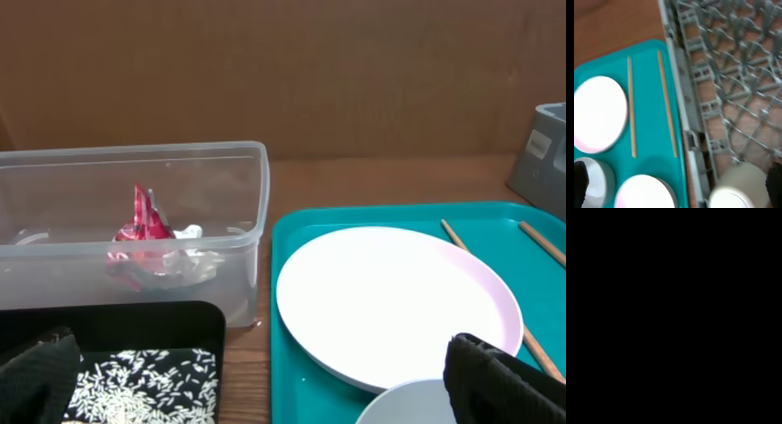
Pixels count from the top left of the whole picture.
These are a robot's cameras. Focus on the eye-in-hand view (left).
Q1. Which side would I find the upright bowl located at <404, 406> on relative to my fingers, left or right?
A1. Right.

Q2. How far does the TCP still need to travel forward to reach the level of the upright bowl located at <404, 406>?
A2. Approximately 7.2 cm.

